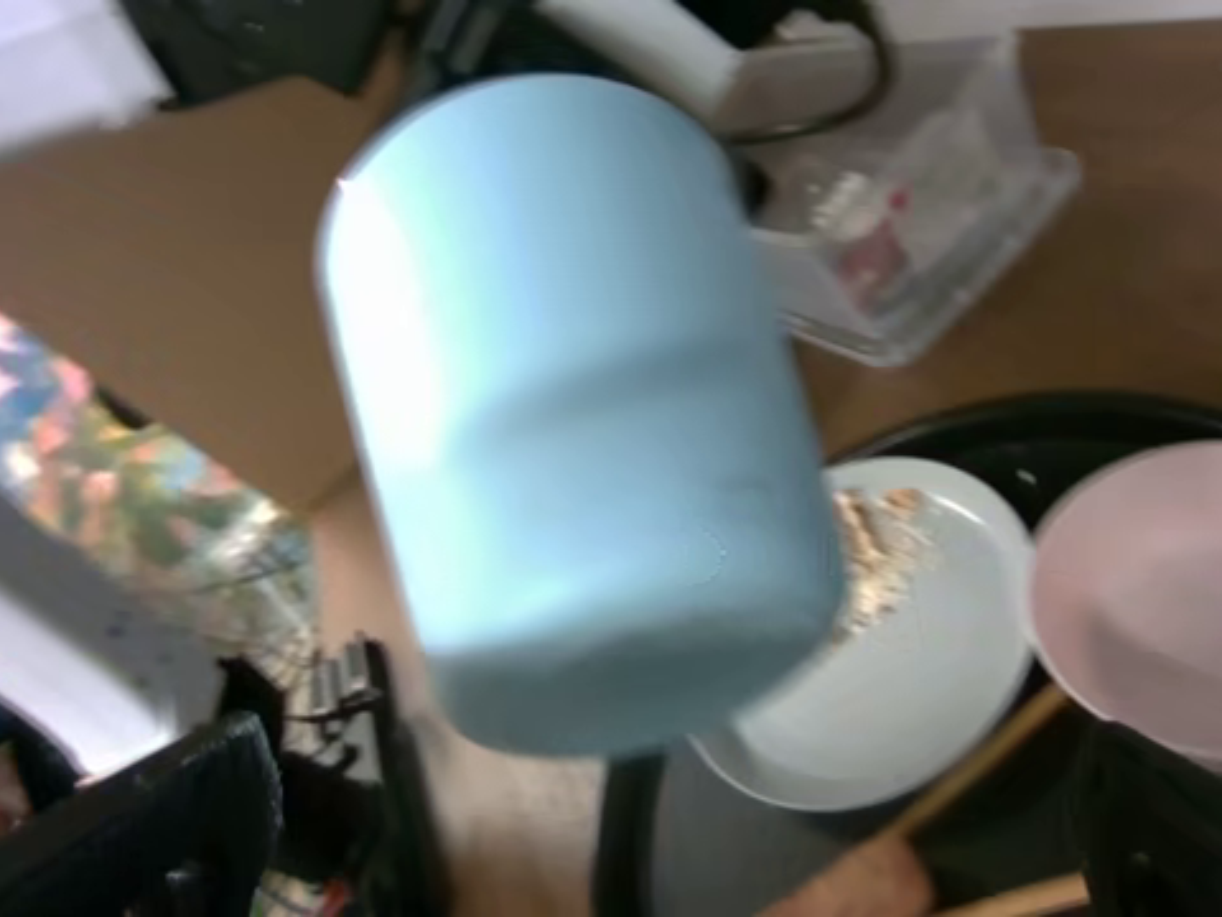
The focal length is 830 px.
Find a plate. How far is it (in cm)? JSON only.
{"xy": [892, 701], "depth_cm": 37.5}
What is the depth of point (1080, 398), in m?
0.397
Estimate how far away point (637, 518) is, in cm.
10.7
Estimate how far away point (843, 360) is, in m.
0.556
